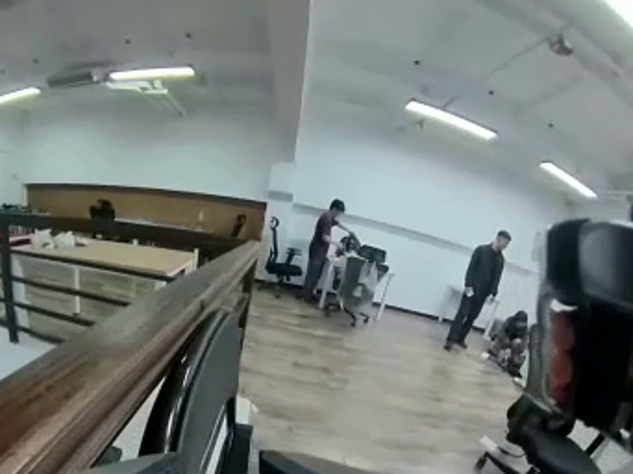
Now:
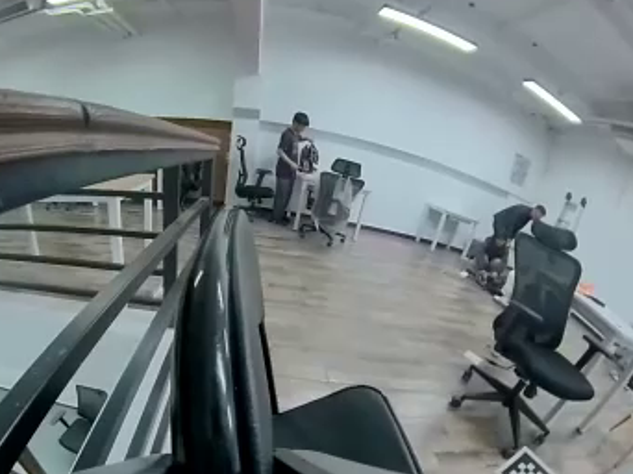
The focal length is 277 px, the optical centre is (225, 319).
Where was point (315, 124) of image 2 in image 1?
[348, 210]
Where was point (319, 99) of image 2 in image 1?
[348, 184]
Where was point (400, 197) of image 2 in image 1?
[423, 278]
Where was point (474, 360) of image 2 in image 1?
[489, 446]
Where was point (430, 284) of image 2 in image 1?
[450, 366]
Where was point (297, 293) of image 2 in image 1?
[319, 374]
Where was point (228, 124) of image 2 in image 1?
[263, 205]
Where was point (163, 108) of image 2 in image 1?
[205, 185]
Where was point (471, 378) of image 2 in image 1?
[484, 465]
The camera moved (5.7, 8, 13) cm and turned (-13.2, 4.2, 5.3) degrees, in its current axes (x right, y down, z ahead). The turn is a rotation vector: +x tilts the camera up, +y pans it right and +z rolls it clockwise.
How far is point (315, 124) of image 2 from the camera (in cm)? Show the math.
Same point in image 1: (348, 210)
Lens distortion: too large to triangulate
Depth by eye ≈ 368.7 cm
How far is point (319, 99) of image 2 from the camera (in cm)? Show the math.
Same point in image 1: (348, 184)
Lens distortion: too large to triangulate
Depth by eye ≈ 344.9 cm
